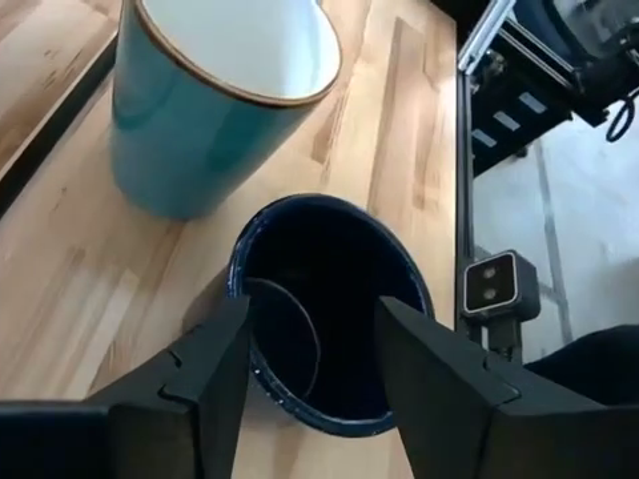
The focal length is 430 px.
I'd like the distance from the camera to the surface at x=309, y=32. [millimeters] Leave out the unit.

218

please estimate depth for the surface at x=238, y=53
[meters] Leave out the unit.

0.180

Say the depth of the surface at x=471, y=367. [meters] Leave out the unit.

0.071

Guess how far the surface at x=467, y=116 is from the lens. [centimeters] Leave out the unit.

53.6

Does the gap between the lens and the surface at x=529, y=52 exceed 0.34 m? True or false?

true

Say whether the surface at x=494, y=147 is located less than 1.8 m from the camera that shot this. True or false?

true

